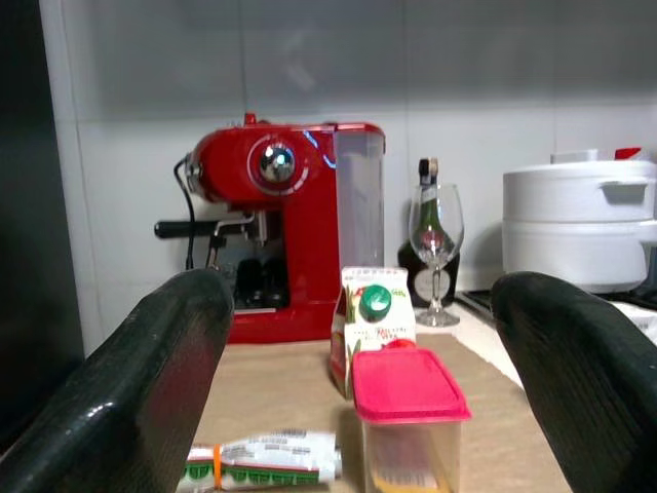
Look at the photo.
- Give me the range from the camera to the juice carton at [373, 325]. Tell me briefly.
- Its depth is about 375 millimetres.
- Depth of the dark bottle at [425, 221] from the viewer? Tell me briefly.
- I'd estimate 633 millimetres.
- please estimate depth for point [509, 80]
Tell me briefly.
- Estimated at 780 millimetres.
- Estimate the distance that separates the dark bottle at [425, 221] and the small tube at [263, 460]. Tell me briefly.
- They're about 457 millimetres apart.
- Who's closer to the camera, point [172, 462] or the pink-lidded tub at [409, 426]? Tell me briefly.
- It's point [172, 462].
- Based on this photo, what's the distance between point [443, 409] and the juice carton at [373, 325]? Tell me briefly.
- They're about 154 millimetres apart.
